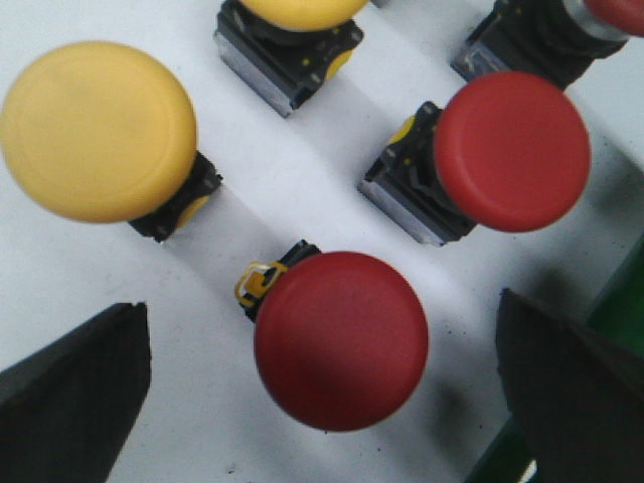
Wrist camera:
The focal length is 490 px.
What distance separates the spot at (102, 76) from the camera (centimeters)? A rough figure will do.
10 centimeters
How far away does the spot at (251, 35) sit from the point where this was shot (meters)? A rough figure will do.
0.14 meters
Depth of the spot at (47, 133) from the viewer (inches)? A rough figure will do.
4 inches
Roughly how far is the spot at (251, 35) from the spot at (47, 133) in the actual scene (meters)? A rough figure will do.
0.07 meters
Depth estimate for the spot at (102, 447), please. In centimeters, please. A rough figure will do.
8 centimeters
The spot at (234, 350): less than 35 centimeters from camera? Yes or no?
Yes
